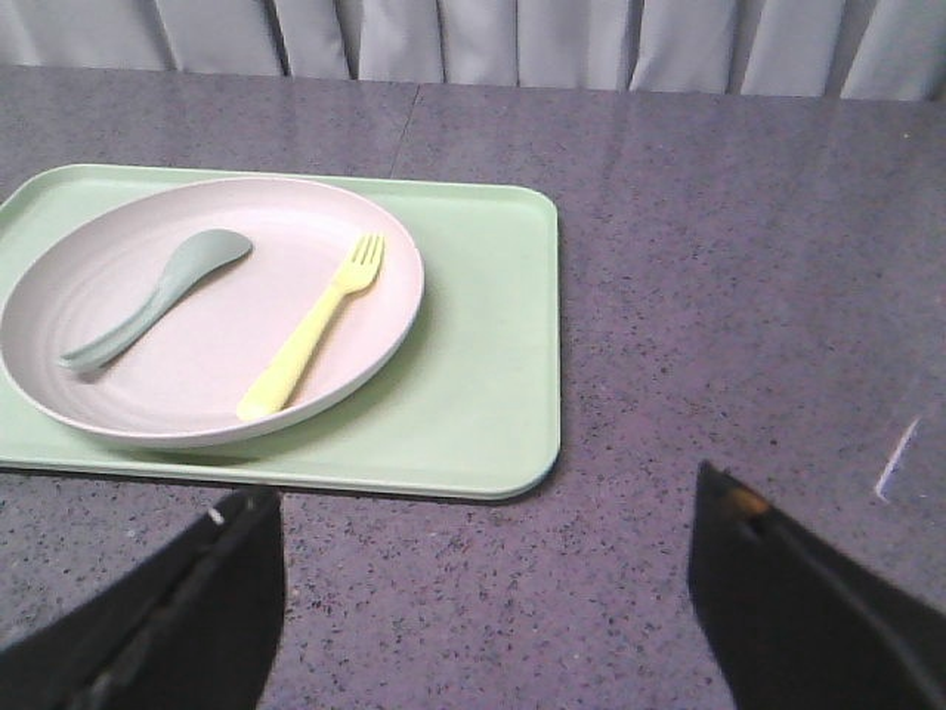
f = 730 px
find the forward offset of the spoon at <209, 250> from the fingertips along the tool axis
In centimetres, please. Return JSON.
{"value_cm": 34.4}
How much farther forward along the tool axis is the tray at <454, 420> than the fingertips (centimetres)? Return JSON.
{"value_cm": 23.8}
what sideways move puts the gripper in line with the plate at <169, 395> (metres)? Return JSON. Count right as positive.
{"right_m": -0.163}
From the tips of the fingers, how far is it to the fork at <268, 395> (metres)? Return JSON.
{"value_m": 0.283}
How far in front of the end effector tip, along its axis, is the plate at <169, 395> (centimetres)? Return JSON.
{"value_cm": 25.3}
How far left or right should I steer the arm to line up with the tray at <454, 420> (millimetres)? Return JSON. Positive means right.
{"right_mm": -12}
